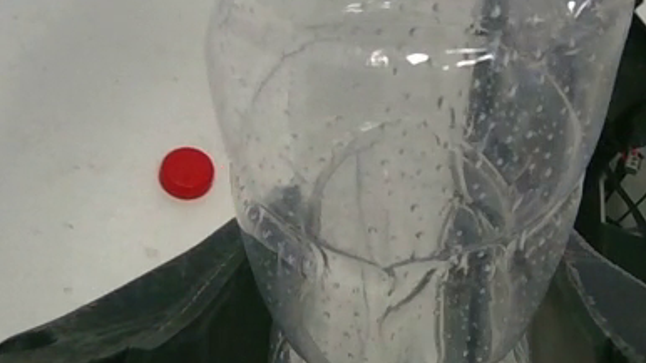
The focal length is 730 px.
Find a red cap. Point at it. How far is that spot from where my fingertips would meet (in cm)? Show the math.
Where the fingertips would meet: at (406, 207), depth ~ 14.9 cm
Red cap: at (186, 169), depth ~ 44.0 cm
Forward = object depth - fingertip depth = 44.0 - 14.9 = 29.1 cm
Right of the fingertips ~ -14.3 cm
Down from the fingertips ~ 1.1 cm
Straight-line distance = sqrt(forward**2 + right**2 + down**2) = sqrt(29.1**2 + (-14.3)**2 + 1.1**2) = 32.4 cm
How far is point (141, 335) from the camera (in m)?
0.076
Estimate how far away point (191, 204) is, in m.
0.436
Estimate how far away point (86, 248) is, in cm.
39.6
